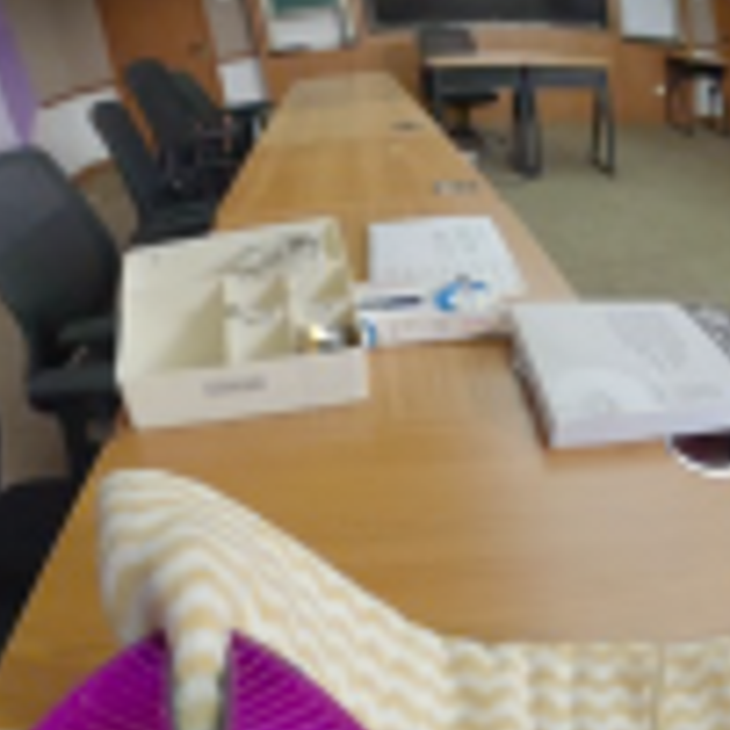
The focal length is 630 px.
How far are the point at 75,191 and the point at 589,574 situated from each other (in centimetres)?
145.3

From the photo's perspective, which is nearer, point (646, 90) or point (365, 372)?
point (365, 372)

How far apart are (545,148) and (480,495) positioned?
4.679 m

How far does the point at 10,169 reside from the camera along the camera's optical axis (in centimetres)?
122.5

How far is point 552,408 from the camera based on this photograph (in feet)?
1.604

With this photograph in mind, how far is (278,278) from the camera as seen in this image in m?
0.590

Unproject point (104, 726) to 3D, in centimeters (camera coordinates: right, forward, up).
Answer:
(-4.1, 8.8, -6.2)

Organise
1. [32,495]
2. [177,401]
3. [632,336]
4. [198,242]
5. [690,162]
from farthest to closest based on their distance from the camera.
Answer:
[690,162] → [32,495] → [198,242] → [632,336] → [177,401]

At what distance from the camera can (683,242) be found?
2850 millimetres

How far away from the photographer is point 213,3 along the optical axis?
486.2 cm

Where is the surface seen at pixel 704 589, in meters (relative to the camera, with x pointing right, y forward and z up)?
(0.235, 0.352, -0.138)

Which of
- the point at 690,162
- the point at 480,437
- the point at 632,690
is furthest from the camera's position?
the point at 690,162

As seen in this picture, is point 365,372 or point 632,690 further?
point 365,372

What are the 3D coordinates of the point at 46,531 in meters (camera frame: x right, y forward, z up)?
(-0.487, 0.874, -0.262)

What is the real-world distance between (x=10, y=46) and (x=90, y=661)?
4.789m

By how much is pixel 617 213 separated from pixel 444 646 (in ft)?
11.090

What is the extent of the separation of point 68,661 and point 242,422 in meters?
0.262

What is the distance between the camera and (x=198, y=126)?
2601 mm

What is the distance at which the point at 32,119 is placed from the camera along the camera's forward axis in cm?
401.3

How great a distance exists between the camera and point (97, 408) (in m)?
0.956

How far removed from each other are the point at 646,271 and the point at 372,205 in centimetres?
199.3

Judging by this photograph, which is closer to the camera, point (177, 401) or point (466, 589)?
point (466, 589)

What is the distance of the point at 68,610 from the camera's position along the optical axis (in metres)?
0.366
